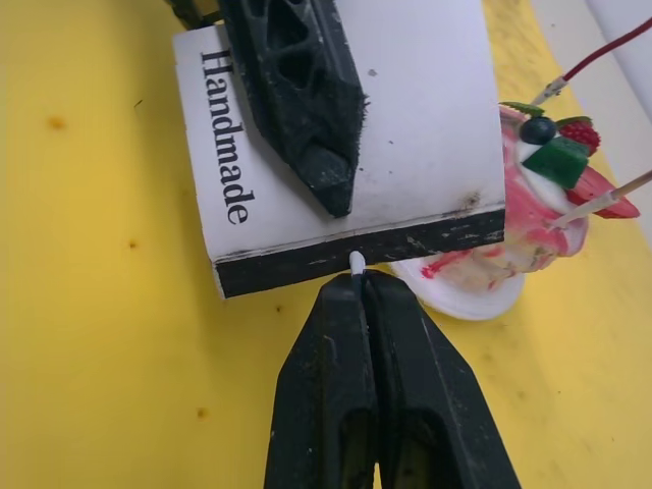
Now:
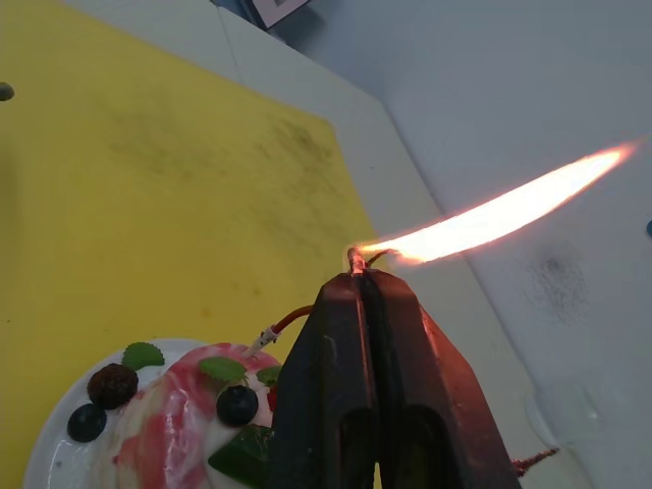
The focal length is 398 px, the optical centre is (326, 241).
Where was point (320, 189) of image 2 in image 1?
[512, 35]
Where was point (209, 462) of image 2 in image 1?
[523, 164]
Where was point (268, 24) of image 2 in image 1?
out of view
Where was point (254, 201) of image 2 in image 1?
hidden
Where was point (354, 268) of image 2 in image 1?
on the gripper
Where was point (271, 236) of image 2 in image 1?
hidden
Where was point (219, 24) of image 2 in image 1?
out of view
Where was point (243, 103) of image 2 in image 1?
out of view
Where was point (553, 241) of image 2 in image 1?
out of view
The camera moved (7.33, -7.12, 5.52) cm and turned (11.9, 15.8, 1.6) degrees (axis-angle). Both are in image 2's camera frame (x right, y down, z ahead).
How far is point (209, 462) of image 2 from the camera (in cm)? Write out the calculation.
Match in image 1: (523, 164)
Lens distortion: small
Without the rotation = (523, 164) rotated by (-11.9, -15.8, -1.6) degrees = (397, 248)
Parallax in y = 248 - 462 = -214 px
Pixels from centre = 248 - 241 = 7 px
Depth = (focal length * move down - pixels from centre * move ahead) / parallax = (398 * (-7.12) - 7 * 5.52) / (-214) = (-2833.76 - 38.64) / (-214) = -2872.4 / (-214) = 13.4 cm
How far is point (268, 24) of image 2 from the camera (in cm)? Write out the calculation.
Match in image 1: out of view, so can't triangulate
Depth: about 94.6 cm
